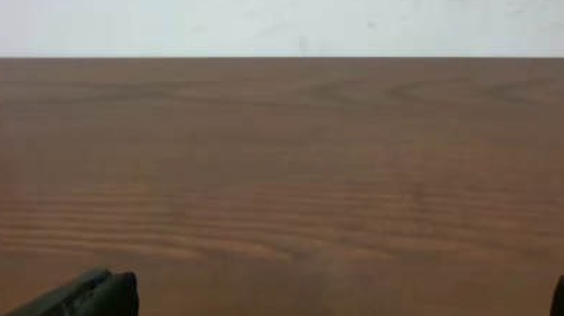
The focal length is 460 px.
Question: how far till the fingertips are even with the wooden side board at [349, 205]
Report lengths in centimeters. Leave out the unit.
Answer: 23.3

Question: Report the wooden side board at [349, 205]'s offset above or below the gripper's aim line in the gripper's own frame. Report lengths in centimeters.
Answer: down: 14.1

